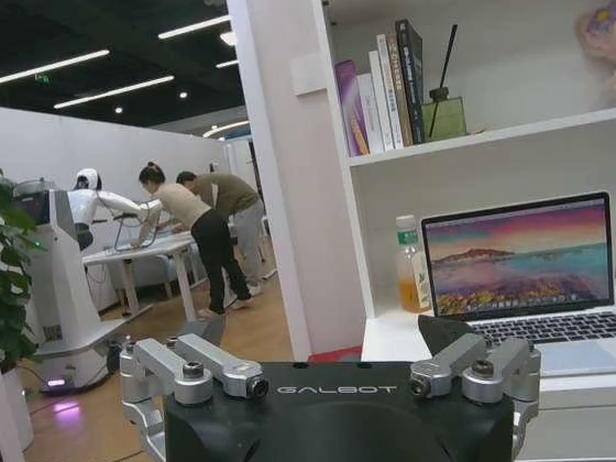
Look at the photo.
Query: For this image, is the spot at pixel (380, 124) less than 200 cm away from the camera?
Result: Yes.
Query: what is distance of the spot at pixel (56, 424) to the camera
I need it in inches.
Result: Around 92.5 in.
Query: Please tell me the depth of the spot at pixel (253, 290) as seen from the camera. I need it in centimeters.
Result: 424.1 cm, roughly.
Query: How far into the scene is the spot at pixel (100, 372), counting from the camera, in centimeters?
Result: Roughly 276.3 cm.
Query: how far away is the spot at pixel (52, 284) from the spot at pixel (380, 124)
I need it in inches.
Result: I get 97.9 in.
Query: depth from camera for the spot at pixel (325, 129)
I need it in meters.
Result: 1.128 m from the camera.
